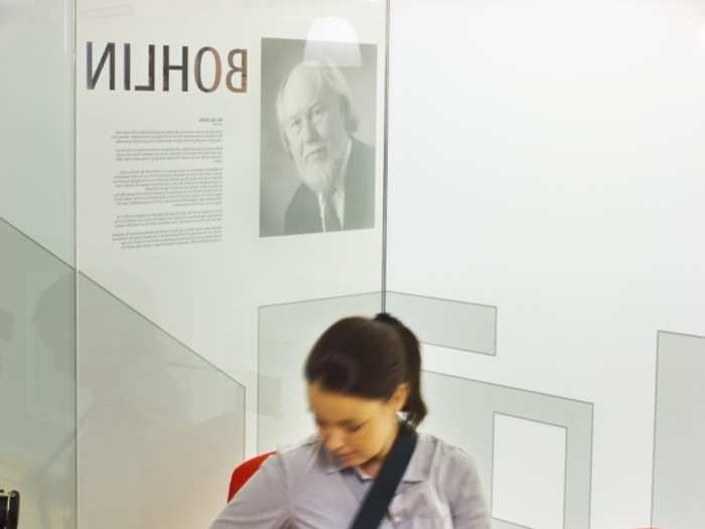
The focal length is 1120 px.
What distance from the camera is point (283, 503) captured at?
6.30 feet

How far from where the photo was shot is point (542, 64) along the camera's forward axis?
3965 millimetres

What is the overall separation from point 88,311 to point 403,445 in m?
1.83

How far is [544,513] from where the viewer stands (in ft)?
13.3

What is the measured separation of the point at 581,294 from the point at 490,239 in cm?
43

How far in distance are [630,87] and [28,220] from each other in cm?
200

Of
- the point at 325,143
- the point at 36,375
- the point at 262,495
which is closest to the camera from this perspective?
the point at 262,495

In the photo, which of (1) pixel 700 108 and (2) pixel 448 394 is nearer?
(1) pixel 700 108

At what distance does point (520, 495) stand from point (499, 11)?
1.78 m

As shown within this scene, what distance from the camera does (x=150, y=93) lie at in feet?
12.0

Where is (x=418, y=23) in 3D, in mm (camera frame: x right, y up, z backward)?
(256, 934, -4332)

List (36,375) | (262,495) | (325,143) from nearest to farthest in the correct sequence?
(262,495)
(36,375)
(325,143)

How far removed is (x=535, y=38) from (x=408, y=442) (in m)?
2.36

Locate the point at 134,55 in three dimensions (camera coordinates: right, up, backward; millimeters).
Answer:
(-702, 671, -3594)

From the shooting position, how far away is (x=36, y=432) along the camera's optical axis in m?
3.46

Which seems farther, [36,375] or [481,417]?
[481,417]

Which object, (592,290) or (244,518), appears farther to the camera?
(592,290)

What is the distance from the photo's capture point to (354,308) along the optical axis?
4.41m

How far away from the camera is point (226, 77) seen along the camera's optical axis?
12.7 feet

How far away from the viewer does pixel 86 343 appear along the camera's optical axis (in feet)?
11.7

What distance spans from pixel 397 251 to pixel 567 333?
0.84 metres

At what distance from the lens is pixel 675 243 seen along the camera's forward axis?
143 inches

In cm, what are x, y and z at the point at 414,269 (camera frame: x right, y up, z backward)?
(25, -2, -443)
